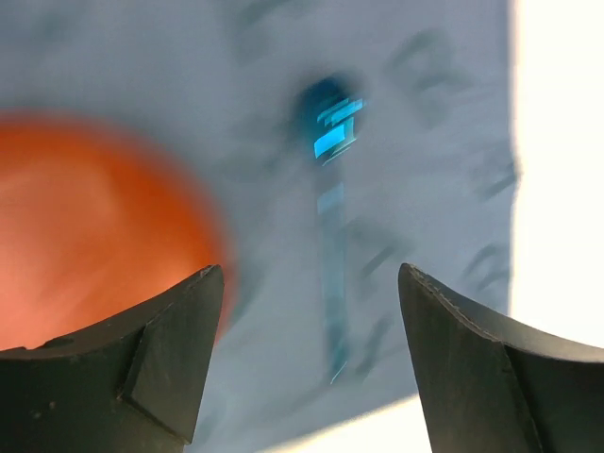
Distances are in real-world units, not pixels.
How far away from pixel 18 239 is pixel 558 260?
0.412 m

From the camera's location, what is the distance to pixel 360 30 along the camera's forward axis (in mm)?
226

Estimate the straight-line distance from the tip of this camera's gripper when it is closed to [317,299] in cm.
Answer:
11.8

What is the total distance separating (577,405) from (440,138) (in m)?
0.235

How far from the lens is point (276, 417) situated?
0.910 feet

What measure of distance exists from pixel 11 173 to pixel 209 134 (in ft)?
0.330

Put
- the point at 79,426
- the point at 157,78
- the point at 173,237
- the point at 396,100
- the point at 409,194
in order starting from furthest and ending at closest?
the point at 409,194 > the point at 396,100 > the point at 173,237 > the point at 157,78 > the point at 79,426

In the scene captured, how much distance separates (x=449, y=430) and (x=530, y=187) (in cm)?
27.0

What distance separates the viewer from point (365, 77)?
23.4cm

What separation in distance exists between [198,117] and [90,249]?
0.314ft

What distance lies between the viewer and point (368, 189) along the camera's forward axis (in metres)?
0.254

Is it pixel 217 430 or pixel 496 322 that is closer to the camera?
pixel 496 322

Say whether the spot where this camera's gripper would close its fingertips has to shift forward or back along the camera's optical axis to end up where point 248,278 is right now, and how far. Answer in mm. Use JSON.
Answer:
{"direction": "forward", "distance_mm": 92}

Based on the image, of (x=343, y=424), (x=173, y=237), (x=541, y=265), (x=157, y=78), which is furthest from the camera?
(x=541, y=265)

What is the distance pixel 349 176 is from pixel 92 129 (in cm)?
15.2

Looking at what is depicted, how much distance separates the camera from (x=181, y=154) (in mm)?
210

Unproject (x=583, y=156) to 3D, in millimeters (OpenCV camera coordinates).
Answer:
(241, -62, 317)

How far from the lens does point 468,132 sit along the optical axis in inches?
10.61

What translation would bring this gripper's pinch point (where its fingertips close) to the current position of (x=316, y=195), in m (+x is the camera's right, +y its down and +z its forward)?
(0.005, -0.040, 0.093)

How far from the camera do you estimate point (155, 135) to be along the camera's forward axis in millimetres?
203

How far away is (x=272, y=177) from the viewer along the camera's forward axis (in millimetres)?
230

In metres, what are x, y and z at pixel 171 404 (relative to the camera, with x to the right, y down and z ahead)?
(-0.036, 0.047, 0.097)

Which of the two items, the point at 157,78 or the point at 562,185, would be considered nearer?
the point at 157,78

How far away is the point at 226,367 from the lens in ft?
0.830

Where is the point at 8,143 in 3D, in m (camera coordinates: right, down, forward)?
(-0.148, -0.041, 0.180)

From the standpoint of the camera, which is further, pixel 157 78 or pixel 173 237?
pixel 173 237

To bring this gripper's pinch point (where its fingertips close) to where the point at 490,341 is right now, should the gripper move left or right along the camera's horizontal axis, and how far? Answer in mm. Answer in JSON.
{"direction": "right", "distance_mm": 36}
